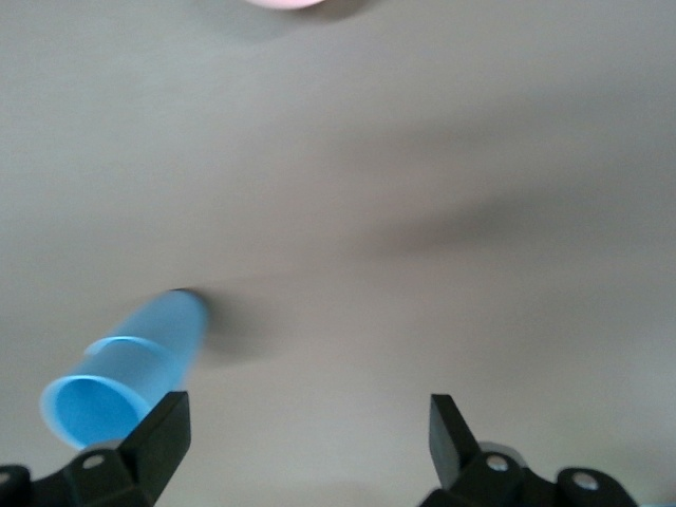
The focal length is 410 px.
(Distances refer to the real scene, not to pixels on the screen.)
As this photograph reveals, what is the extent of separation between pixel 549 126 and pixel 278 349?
1.127 ft

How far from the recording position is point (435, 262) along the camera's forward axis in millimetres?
403

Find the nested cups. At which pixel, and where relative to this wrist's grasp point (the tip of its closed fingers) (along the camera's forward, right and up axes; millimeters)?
[128,370], offset (125, -140, -22)

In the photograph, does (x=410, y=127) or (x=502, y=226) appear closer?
(x=410, y=127)

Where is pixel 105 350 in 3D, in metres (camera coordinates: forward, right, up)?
(0.305, -0.177, -0.072)

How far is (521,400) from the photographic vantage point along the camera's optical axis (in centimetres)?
46.9

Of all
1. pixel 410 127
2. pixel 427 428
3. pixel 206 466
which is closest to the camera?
pixel 410 127

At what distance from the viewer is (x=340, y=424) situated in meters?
0.491

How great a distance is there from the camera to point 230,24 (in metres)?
0.326

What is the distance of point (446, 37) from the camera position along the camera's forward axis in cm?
32.5

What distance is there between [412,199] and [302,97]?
132mm

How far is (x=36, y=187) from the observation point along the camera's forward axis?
15.18 inches

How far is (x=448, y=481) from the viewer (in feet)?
0.396

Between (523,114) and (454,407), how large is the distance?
0.296 metres

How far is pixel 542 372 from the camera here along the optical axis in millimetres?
452

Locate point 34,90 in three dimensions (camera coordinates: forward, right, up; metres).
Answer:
(0.351, -0.266, 0.143)

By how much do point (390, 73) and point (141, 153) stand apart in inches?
9.16

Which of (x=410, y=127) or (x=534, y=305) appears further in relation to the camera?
(x=534, y=305)
